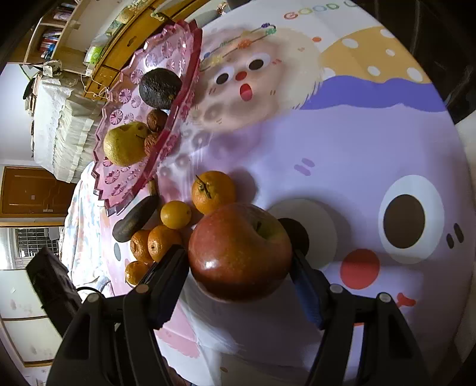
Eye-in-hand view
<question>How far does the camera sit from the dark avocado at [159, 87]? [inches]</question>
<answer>6.6in</answer>
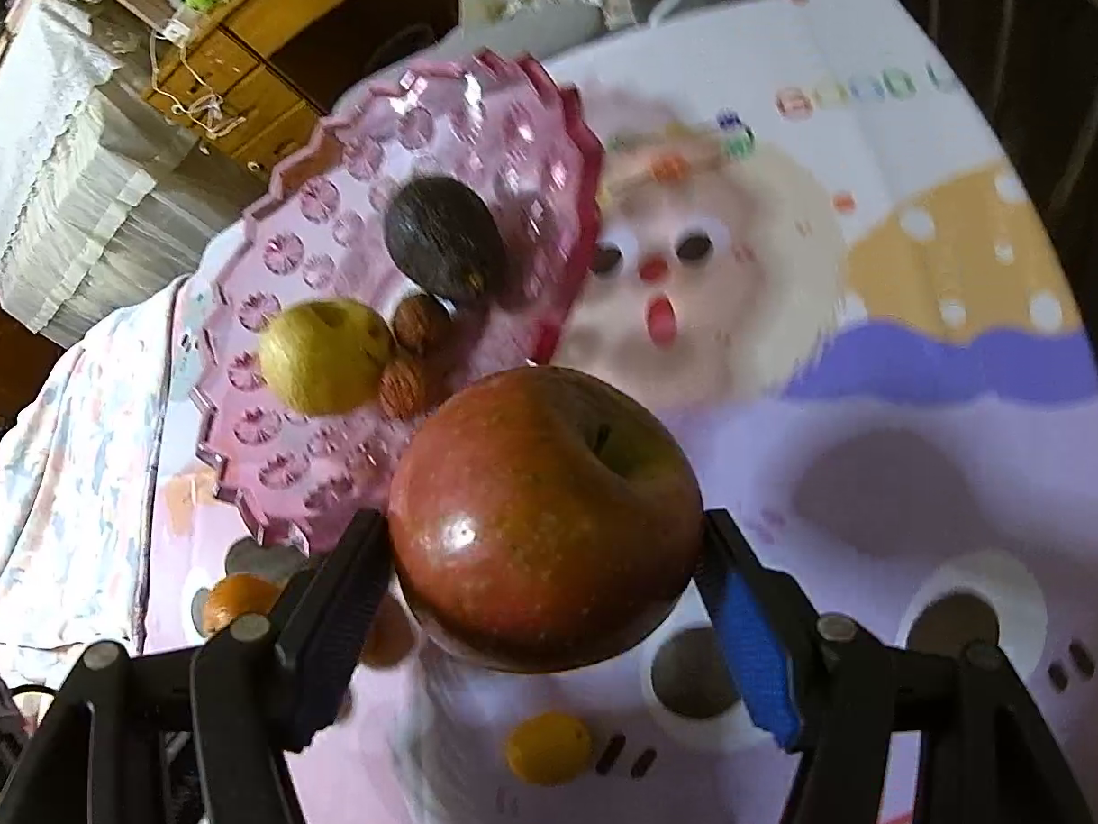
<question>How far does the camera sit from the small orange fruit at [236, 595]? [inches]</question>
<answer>7.2in</answer>
